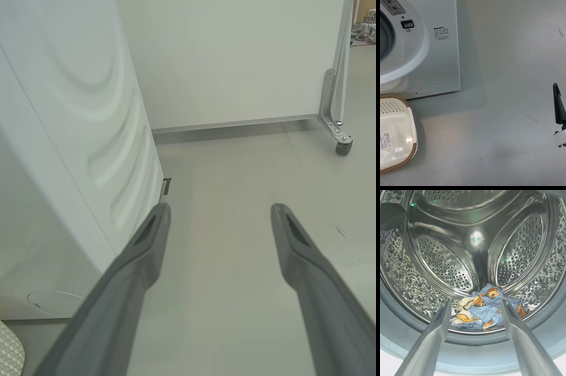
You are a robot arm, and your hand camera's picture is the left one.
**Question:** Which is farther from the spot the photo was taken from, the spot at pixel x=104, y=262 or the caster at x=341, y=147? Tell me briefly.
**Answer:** The caster at x=341, y=147, I'd say.

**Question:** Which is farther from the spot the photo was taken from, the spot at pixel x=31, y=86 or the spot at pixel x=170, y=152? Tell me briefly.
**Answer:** The spot at pixel x=170, y=152, I'd say.

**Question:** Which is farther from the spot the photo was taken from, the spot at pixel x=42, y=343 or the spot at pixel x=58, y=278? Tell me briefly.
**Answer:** The spot at pixel x=42, y=343, I'd say.

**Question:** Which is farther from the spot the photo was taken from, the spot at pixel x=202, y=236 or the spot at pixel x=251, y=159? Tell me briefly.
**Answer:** The spot at pixel x=251, y=159, I'd say.

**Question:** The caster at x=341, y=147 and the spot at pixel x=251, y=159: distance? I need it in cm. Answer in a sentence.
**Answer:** It's about 30.5 cm.

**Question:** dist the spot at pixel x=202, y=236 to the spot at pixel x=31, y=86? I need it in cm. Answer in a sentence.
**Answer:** It comes to 49.2 cm.

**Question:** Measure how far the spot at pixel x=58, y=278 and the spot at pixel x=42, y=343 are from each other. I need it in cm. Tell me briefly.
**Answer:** About 20.9 cm.

